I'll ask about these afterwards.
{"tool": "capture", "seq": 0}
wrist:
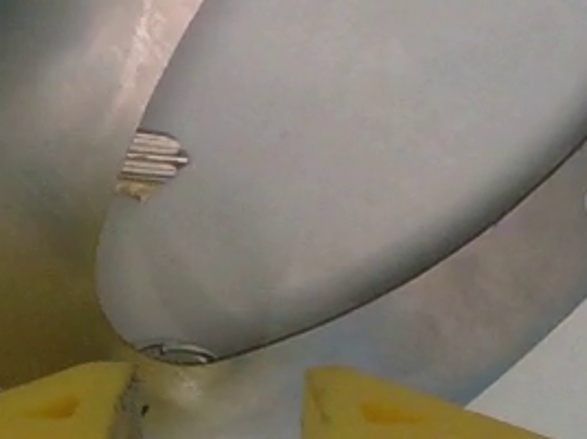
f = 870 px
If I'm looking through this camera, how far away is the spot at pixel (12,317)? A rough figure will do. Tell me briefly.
Roughly 10 cm.
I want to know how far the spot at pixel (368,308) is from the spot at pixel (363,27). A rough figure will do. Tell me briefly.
I get 4 cm.
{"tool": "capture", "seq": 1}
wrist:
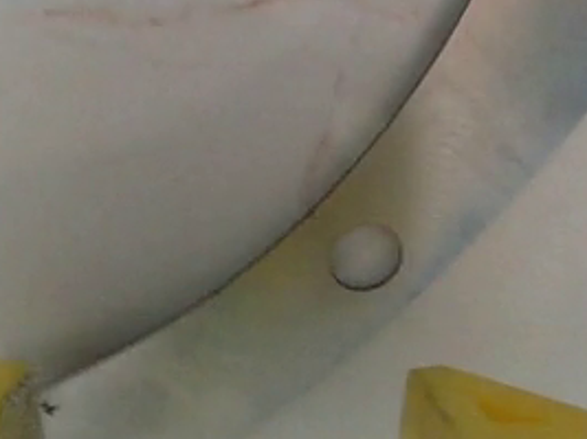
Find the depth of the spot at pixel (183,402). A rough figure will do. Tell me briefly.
Roughly 12 cm from the viewpoint.
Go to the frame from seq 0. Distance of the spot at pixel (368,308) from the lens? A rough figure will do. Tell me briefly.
The camera is 11 cm from the spot at pixel (368,308).
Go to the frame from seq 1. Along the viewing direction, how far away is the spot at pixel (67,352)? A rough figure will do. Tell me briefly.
I'd say 11 cm.
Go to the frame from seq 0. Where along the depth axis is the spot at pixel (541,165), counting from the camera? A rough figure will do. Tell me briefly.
Roughly 12 cm.
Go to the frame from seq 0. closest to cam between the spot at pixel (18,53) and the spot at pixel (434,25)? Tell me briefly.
The spot at pixel (18,53) is the nearer one.
